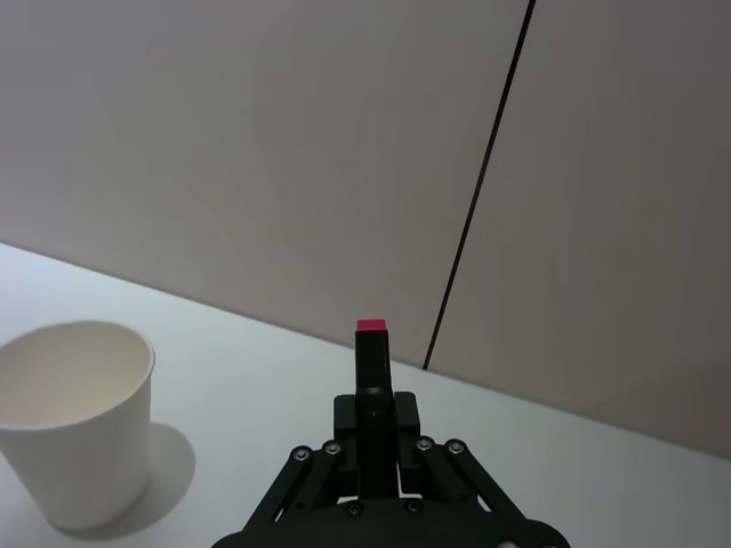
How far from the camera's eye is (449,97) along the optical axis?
331mm

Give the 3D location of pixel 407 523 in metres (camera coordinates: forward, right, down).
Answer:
(0.112, 0.012, 0.062)

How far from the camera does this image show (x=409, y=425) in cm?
15.5

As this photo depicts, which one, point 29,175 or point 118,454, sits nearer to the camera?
point 118,454

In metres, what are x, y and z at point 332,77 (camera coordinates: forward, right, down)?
(0.349, -0.022, -0.154)

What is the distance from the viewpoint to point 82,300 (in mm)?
459

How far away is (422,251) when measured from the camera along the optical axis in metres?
0.40

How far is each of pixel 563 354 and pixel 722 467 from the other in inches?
6.52

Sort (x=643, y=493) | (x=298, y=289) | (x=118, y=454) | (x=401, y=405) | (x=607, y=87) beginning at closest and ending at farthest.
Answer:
1. (x=401, y=405)
2. (x=118, y=454)
3. (x=607, y=87)
4. (x=643, y=493)
5. (x=298, y=289)

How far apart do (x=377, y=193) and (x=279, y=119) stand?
0.339ft

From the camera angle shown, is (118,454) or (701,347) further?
(701,347)

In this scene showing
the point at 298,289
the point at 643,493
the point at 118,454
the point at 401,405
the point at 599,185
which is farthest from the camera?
the point at 298,289

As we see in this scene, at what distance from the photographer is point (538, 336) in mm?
405

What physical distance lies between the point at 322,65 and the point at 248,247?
0.19 metres

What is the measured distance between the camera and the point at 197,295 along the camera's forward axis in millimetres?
503

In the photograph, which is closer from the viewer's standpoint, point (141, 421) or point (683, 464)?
point (141, 421)

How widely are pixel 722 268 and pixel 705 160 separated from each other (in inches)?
3.37

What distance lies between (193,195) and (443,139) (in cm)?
24.8

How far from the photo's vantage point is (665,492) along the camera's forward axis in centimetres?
36.5

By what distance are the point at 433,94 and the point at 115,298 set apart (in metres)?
0.37

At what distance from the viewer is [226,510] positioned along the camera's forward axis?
0.30 metres

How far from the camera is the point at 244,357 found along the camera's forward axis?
426 mm

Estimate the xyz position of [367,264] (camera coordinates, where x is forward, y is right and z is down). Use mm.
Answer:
(423, 6, -10)
